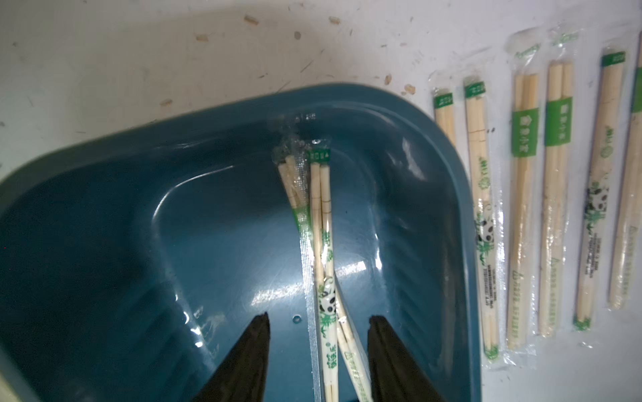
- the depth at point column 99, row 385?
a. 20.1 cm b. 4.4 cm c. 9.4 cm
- c
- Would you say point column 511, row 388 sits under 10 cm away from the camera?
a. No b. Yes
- a
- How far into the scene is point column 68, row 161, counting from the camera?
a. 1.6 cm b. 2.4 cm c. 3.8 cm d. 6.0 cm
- d
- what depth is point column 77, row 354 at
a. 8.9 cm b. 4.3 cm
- a
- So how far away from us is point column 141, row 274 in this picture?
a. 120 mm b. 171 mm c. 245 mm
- a
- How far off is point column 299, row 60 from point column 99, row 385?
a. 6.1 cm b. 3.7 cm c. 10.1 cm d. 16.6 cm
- d
